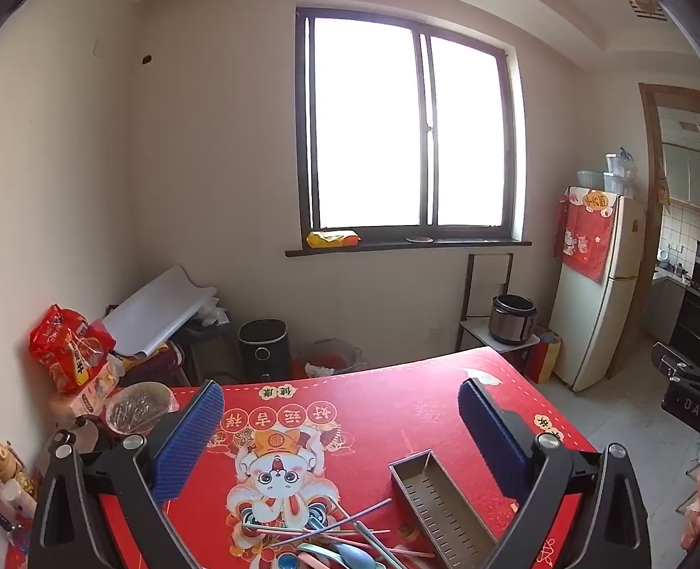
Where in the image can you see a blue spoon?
(355, 557)

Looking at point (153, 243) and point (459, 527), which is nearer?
point (459, 527)

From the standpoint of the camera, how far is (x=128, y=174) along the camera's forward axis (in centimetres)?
103.7

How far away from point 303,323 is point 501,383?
103.6 centimetres

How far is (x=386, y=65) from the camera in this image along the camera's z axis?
4.163 feet

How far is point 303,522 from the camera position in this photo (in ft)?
1.23

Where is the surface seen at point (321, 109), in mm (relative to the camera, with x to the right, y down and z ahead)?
(-139, -905, 1291)

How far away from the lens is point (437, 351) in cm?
179.3

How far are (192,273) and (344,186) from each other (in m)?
0.90

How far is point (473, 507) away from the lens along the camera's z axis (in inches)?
15.02

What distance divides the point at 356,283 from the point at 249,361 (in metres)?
0.66

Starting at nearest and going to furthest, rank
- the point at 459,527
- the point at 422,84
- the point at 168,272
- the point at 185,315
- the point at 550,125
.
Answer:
1. the point at 459,527
2. the point at 185,315
3. the point at 168,272
4. the point at 422,84
5. the point at 550,125

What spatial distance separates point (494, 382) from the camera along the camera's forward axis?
72.7 centimetres

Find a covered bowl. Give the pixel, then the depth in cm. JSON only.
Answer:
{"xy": [139, 404], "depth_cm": 53.2}

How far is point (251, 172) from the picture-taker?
1.23 metres

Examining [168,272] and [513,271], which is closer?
[168,272]

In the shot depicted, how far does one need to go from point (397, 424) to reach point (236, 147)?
4.212 ft

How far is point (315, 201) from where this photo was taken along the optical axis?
1.44 m

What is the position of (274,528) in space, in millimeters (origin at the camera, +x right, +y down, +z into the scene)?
(-125, 417, 352)
